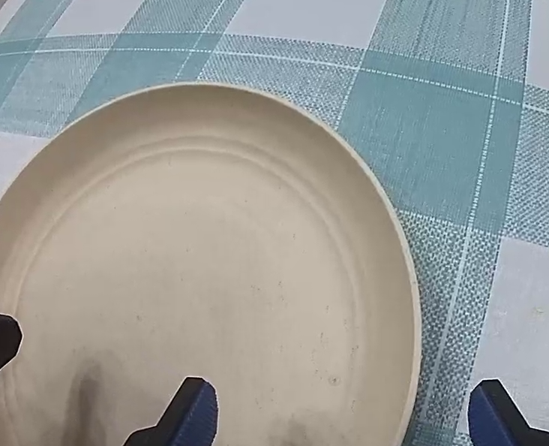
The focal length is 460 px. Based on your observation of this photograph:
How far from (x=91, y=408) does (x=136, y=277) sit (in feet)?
0.191

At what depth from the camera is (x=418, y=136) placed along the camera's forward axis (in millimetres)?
179

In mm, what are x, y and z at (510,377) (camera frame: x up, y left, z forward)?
(-52, -80, 136)

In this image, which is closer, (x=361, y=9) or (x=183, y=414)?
(x=183, y=414)

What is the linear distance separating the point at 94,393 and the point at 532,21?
0.871 feet

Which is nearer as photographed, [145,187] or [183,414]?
[183,414]

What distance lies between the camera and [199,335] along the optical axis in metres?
0.170

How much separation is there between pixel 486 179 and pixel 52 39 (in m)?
0.286

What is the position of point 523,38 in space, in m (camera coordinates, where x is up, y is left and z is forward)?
(0.093, -0.116, 0.186)

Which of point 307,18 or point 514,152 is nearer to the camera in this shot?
point 514,152

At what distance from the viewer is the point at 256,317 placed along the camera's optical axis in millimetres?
167

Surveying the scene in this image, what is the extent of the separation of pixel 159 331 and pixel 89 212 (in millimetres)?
68

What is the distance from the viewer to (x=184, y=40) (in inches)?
9.24

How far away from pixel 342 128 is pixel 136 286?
107 mm

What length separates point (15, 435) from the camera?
0.165 meters

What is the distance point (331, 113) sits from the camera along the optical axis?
192 millimetres

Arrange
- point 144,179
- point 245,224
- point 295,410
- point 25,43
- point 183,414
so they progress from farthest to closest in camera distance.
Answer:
point 25,43
point 144,179
point 245,224
point 295,410
point 183,414

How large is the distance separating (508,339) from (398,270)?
5.0 centimetres

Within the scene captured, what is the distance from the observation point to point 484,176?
165 millimetres

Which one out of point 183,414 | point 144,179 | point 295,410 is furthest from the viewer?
point 144,179

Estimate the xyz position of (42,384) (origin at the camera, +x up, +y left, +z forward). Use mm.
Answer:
(-68, 106, 178)

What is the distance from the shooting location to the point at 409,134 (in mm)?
180

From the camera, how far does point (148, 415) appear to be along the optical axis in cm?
16.2
